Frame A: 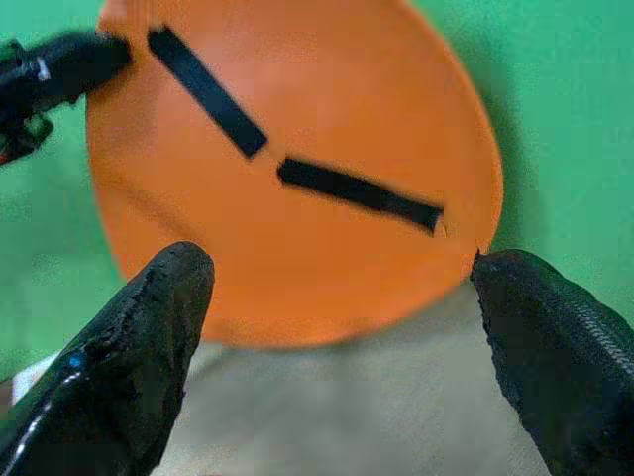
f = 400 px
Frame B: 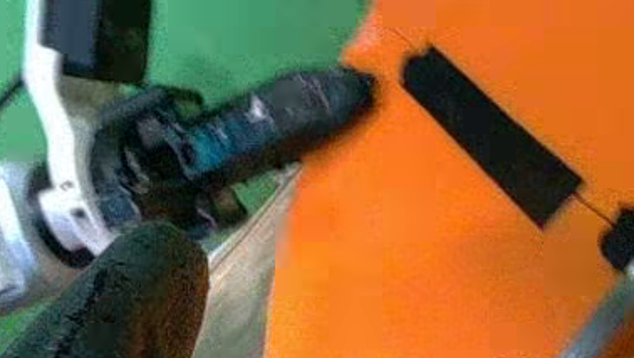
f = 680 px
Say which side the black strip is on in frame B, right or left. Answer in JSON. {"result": "right"}
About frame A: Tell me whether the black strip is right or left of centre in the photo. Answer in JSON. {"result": "left"}
